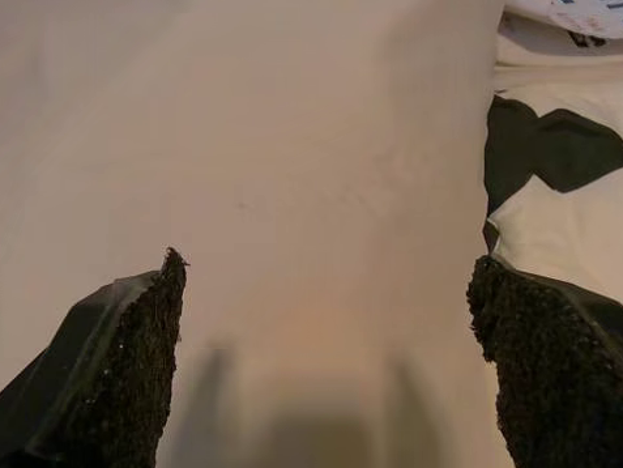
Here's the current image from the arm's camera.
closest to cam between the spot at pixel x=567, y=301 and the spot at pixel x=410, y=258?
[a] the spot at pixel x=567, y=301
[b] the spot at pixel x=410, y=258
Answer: [a]
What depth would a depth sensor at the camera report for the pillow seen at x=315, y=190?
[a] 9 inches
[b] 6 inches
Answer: [a]
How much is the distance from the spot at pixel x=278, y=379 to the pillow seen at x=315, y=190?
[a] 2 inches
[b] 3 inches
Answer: [b]
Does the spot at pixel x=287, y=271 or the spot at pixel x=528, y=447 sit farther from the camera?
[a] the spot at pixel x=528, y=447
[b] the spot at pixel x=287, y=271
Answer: [b]
